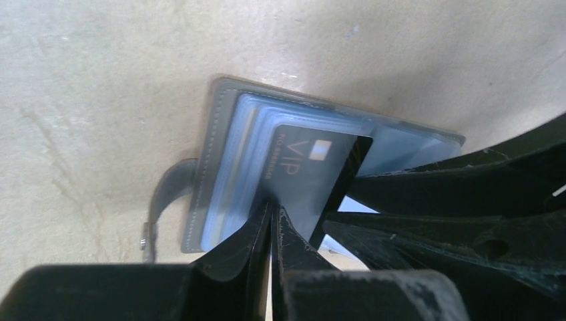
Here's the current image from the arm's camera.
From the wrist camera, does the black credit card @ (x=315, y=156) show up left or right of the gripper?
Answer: right
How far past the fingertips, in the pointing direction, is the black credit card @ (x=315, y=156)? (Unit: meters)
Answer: 0.016
